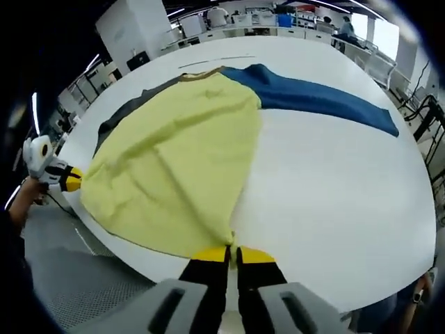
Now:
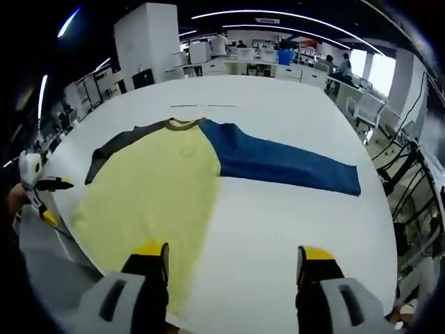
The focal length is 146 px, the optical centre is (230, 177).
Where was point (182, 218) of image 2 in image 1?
[226, 156]
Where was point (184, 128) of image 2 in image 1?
[202, 77]
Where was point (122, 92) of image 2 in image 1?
[118, 78]
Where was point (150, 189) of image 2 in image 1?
[175, 136]
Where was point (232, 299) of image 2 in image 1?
[313, 253]
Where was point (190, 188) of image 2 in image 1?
[229, 124]
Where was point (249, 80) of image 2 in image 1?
[255, 38]
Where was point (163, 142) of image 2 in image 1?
[180, 93]
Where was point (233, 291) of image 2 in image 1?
[313, 241]
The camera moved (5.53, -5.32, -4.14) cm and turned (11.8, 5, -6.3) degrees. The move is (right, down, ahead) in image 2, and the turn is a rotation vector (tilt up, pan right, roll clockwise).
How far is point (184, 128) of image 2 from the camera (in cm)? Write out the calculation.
Same point in image 1: (202, 77)
Lens distortion: too large to triangulate
Estimated depth ≈ 37.3 cm
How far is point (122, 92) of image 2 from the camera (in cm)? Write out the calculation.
Same point in image 1: (118, 78)
Lens distortion: too large to triangulate
Estimated depth ≈ 226.2 cm
